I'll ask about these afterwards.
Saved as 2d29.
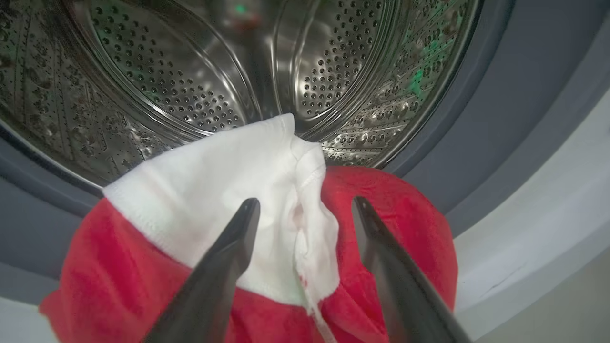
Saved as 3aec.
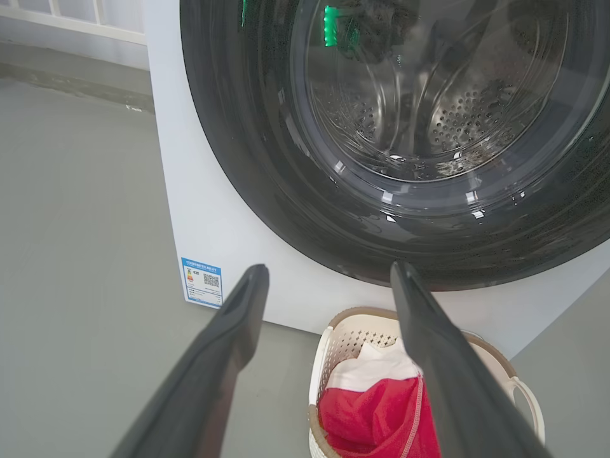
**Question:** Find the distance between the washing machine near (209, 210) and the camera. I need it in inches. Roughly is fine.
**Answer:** 17 inches

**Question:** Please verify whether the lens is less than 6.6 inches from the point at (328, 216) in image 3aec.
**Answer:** no

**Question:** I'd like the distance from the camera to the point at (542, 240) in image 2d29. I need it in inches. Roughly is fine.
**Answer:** 5 inches

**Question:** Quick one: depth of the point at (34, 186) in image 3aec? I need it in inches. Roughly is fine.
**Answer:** 31 inches

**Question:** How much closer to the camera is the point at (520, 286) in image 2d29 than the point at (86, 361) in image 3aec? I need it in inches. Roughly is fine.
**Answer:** 14 inches

